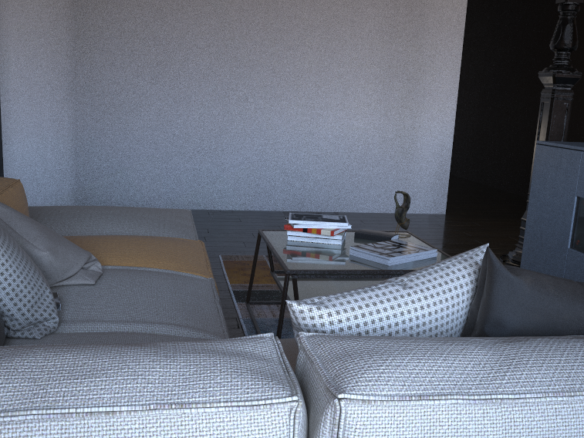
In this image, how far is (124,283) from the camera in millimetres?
2212

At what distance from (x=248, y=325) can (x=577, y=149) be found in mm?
2127

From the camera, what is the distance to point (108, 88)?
5757 millimetres

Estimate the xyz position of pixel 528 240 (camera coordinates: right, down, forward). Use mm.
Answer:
(1489, 134, 4298)

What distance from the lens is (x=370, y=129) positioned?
6.23 metres

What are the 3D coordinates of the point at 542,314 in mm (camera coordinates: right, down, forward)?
(480, 182, 1301)

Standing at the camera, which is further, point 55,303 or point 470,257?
point 55,303

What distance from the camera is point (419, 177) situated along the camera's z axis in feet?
21.0

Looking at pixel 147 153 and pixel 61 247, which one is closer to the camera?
pixel 61 247

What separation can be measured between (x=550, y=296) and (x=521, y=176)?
7175 millimetres

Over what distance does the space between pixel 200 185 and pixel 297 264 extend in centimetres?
354

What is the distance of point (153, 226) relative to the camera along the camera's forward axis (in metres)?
3.37

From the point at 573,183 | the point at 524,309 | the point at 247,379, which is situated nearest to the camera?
the point at 247,379

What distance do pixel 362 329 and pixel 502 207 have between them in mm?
6213

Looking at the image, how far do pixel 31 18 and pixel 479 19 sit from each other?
6013 mm

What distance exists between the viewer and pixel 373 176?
20.7 feet

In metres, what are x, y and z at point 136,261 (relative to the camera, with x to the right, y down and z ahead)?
(-0.59, 0.16, 2.58)

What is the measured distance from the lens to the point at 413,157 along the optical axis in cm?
636

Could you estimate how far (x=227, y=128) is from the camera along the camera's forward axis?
5997 mm

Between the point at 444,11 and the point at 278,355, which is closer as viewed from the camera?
the point at 278,355

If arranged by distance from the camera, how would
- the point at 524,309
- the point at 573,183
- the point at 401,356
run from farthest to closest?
the point at 573,183, the point at 524,309, the point at 401,356

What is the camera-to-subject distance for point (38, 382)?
929 millimetres

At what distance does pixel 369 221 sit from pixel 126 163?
2148mm
